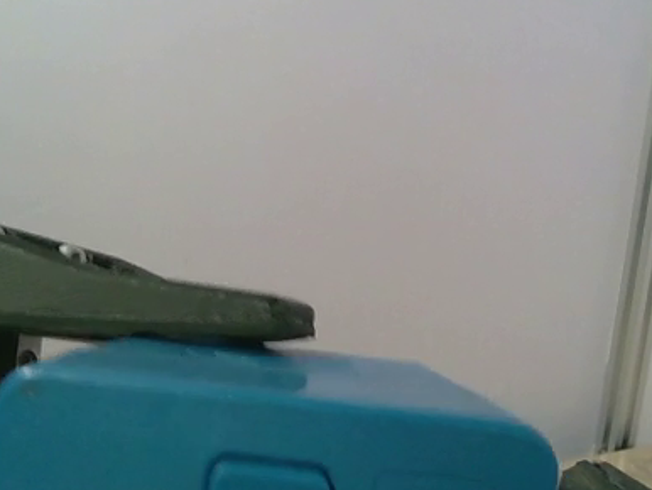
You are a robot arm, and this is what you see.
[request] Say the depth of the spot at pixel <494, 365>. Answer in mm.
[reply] Close to 698 mm.
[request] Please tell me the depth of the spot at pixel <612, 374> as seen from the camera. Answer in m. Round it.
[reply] Close to 0.75 m.
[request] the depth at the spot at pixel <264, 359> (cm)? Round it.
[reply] Estimated at 9 cm.
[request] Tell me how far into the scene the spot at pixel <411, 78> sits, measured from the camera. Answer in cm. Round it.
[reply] About 59 cm from the camera.
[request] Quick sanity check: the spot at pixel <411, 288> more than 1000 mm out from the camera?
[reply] no
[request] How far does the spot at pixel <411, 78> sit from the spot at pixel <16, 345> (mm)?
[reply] About 492 mm, straight-line.
